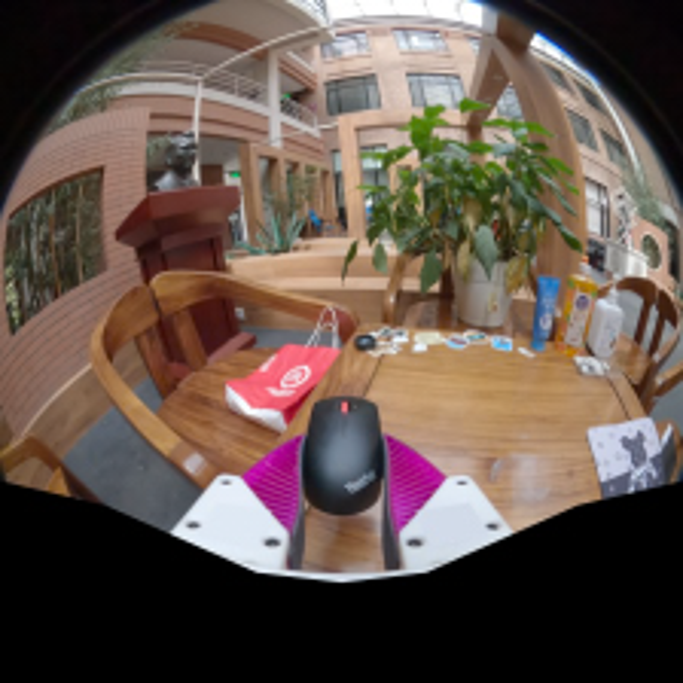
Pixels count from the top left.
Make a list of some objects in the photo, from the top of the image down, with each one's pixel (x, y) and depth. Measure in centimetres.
- bust statue: [181, 150], 95.5 cm
- green potted plant: [474, 208], 73.8 cm
- blue tube: [547, 288], 41.0 cm
- small sticker: [474, 336], 54.3 cm
- small sticker: [504, 343], 50.7 cm
- small sticker: [458, 343], 52.4 cm
- red paper bag: [278, 388], 65.6 cm
- wooden chair: [196, 431], 57.6 cm

